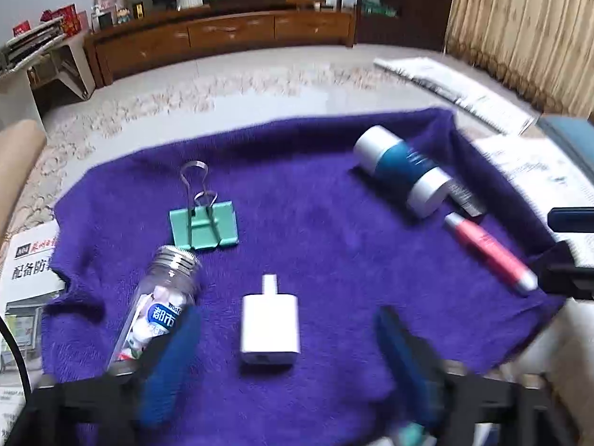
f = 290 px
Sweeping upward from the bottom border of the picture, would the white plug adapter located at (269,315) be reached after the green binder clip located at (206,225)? No.
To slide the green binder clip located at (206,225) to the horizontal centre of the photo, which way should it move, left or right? Right.
